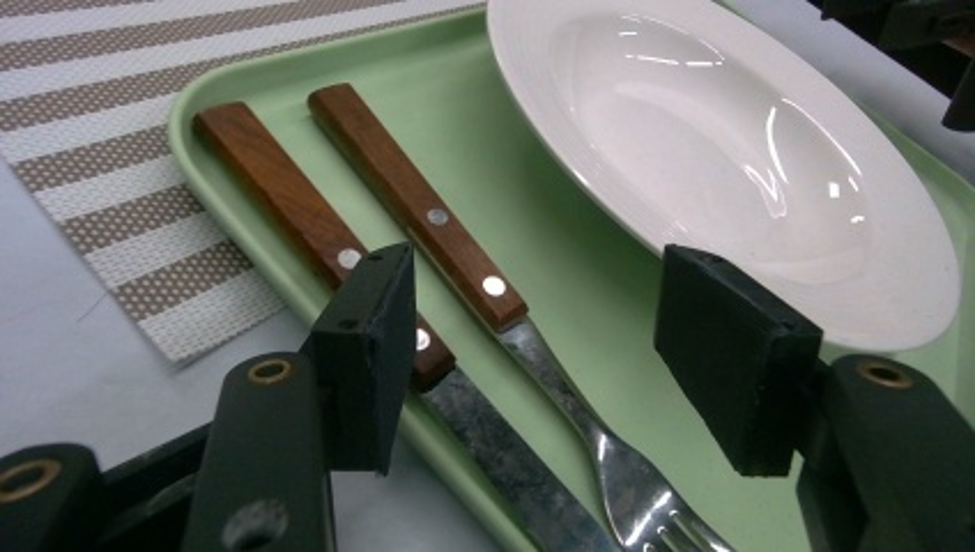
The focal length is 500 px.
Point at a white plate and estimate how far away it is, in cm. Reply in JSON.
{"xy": [736, 162], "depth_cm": 24.0}
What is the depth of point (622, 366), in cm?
15.5
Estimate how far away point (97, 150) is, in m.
0.14
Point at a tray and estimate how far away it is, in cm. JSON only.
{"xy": [421, 72], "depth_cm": 20.2}
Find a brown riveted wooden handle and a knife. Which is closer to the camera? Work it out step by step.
Brown riveted wooden handle: pixel (346, 120), depth ≈ 15.7 cm
Knife: pixel (559, 523), depth ≈ 11.7 cm
Compare the depths: 11.7 < 15.7
Closer to the camera: knife
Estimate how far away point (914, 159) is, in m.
0.33
